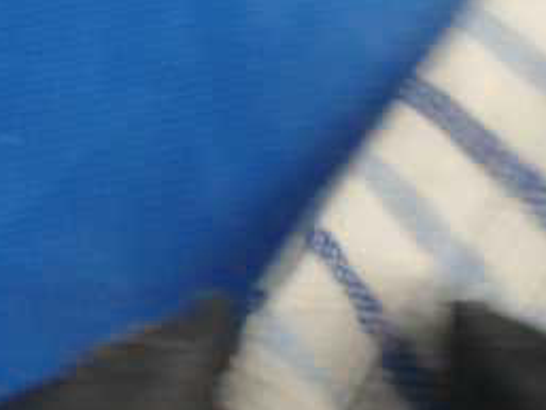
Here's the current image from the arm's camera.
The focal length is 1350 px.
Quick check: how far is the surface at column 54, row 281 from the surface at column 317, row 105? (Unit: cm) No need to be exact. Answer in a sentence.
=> The segment joining the surface at column 54, row 281 and the surface at column 317, row 105 has a length of 4 cm.
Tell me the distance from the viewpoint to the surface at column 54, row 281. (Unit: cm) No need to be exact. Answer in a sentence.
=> From where the picture was taken, the surface at column 54, row 281 is about 16 cm away.
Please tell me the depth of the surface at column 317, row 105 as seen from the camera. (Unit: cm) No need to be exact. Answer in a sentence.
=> From the lens, the surface at column 317, row 105 is about 17 cm away.
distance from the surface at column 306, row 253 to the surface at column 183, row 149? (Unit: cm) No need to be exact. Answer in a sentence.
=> distance from the surface at column 306, row 253 to the surface at column 183, row 149 is roughly 2 cm
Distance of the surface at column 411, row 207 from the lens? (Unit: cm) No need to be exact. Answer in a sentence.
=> The surface at column 411, row 207 sits 17 cm from the camera.
